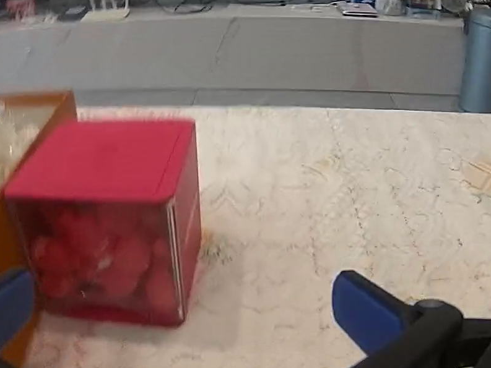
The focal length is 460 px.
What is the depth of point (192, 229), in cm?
35.5
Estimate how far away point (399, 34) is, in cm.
160.0
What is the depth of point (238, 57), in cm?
176.0
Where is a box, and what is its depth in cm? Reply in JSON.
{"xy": [103, 203], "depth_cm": 27.9}
